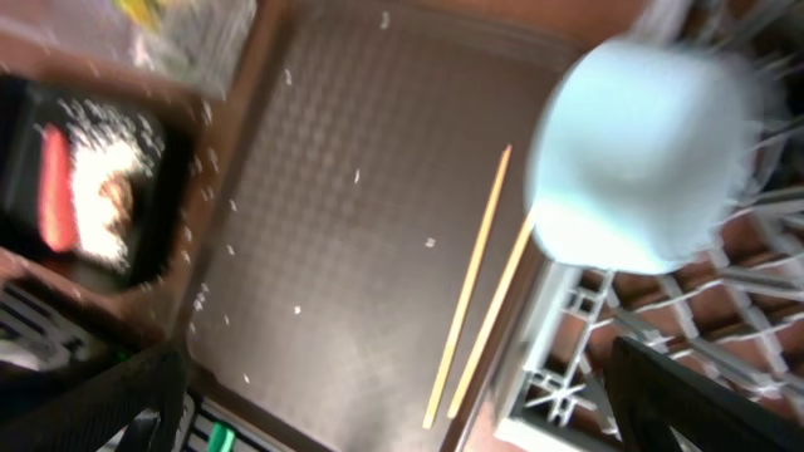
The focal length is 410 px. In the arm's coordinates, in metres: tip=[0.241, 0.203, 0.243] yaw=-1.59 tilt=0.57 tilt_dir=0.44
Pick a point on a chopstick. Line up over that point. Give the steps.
Chopstick: at (454, 337)
Where the gripper would land: (482, 290)
Gap right in the image ≈ -0.024 m
Gap up in the image ≈ -0.039 m
Image right, in the arm's axes = (cos(yaw), sin(yaw)) = (cos(-1.59), sin(-1.59)) = (-0.019, -1.000)
Image up, in the arm's axes = (-sin(yaw), cos(yaw)) = (1.000, -0.019)
Move = gap right × image right + gap up × image up = -0.024 × (-0.019, -1.000) + (-0.039) × (1.000, -0.019) = (-0.039, 0.025) m
Target = tip + move = (0.241, 0.203) + (-0.039, 0.025) = (0.202, 0.228) m
Length of the move = √((-0.039)² + 0.025²) = 0.046 m
Lined up already (within 0.02 m)? 0.046 ≥ 0.02, so no
